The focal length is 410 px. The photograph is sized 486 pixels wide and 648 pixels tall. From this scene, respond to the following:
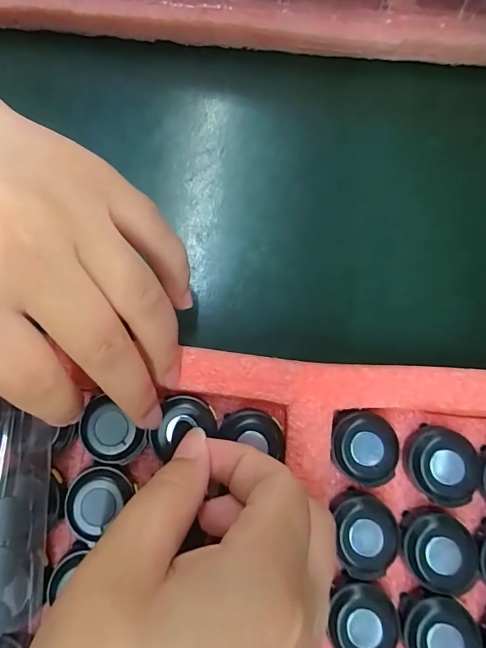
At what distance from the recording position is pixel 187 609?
0.111 meters

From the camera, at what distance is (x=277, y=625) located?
113mm

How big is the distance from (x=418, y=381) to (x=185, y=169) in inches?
6.33

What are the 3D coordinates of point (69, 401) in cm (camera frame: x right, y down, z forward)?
(-6.1, 2.6, 14.4)

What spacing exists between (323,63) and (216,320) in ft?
0.554

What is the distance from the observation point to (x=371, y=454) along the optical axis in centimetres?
19.0

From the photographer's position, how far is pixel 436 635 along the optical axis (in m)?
0.187

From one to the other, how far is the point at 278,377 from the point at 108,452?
8.1cm

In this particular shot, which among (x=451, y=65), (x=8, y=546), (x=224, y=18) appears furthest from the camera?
(x=451, y=65)

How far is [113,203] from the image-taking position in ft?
0.457

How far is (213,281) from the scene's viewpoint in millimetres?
221

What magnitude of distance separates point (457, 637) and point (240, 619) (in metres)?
0.122

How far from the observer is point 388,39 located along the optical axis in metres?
0.210

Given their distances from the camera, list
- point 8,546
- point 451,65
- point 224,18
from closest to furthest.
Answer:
point 8,546, point 224,18, point 451,65

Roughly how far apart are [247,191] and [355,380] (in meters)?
0.117

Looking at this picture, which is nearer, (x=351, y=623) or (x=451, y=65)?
(x=351, y=623)

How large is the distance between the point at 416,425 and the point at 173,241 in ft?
0.459

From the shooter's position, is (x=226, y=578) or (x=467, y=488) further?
(x=467, y=488)

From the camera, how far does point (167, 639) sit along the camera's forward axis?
0.349 feet

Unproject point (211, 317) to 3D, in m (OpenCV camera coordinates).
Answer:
(-0.018, -0.006, 0.221)

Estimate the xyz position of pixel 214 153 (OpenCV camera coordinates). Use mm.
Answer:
(-17, -101, 225)

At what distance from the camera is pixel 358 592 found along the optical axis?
188 millimetres

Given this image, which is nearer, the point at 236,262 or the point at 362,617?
the point at 362,617
